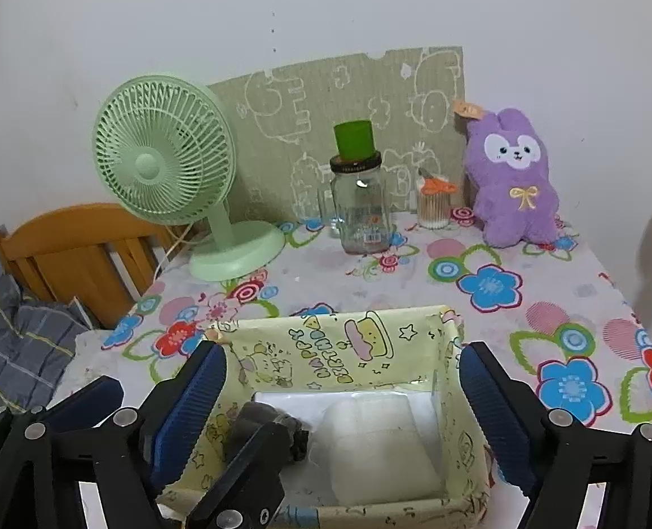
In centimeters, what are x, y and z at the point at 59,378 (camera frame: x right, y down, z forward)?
(-68.4, 29.5, 66.0)

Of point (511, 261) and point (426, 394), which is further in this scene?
point (511, 261)

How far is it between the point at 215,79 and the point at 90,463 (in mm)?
618

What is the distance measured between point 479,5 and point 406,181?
33.9 centimetres

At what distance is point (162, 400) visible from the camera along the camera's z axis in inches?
3.20

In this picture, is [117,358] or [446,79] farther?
[446,79]

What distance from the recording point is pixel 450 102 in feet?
1.628

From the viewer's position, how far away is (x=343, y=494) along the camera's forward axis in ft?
0.644

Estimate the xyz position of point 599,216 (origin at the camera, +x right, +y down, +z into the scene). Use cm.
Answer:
(55.2, -9.3, 54.0)

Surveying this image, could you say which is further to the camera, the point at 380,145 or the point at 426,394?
the point at 380,145

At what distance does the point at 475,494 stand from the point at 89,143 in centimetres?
87.3

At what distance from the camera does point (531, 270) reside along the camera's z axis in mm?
399

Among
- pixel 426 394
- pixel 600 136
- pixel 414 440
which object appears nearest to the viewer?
pixel 414 440

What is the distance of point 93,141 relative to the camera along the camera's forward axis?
0.382m

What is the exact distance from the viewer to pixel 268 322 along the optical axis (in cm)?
26.9

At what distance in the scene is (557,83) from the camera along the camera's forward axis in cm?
43.2

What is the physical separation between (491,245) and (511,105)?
24.9cm

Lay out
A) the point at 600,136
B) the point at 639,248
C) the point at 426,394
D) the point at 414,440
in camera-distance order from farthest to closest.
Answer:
1. the point at 639,248
2. the point at 600,136
3. the point at 426,394
4. the point at 414,440

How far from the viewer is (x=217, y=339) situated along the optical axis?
10.80 inches

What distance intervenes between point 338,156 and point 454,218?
0.224 metres

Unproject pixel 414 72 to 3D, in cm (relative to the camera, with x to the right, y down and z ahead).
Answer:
(13.9, -30.5, 48.1)

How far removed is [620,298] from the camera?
31.1 centimetres

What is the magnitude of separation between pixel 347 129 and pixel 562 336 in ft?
1.185
